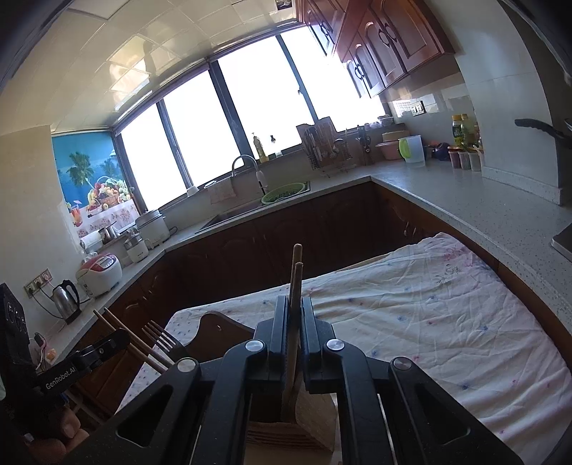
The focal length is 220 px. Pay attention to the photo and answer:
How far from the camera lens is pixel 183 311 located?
571 millimetres

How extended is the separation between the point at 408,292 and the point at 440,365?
15.9cm

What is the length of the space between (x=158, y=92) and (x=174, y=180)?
3.243 ft

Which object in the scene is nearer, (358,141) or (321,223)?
(321,223)

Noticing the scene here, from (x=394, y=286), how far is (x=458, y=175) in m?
0.612

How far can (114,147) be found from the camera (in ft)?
5.414

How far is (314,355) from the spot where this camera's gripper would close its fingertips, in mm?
56

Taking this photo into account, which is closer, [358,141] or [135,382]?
[135,382]

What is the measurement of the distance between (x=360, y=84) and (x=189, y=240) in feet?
5.311

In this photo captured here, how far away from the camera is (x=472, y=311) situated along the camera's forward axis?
9.44 inches

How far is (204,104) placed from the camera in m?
1.613

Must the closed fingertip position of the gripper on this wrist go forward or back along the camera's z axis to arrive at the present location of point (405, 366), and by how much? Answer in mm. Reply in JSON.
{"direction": "back", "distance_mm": 70}

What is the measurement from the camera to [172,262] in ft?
4.627

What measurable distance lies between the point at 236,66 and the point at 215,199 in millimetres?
1273

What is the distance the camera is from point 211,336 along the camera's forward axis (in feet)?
0.592

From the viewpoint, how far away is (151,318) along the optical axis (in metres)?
1.076

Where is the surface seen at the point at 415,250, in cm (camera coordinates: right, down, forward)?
(27.6, 1.0, 43.4)

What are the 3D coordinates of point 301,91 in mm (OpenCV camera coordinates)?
(91, -1295, 1528)

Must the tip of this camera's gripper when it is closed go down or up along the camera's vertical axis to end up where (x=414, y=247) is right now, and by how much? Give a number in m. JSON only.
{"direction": "up", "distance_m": 0.033}

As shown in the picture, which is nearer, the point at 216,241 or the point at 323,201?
the point at 323,201

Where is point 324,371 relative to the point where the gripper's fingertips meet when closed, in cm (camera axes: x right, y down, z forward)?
(1.1, 0.8, -6.1)

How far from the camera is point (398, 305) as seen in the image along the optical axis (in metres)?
0.329

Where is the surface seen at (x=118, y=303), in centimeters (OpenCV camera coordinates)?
(-92.0, 30.8, 88.1)

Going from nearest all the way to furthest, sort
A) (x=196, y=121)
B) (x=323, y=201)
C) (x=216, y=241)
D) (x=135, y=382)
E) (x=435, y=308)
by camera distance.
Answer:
(x=435, y=308)
(x=135, y=382)
(x=323, y=201)
(x=216, y=241)
(x=196, y=121)

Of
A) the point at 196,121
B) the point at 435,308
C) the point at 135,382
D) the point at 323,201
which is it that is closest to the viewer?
the point at 435,308

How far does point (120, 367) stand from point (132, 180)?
1.941m

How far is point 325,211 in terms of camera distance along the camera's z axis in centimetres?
120.0
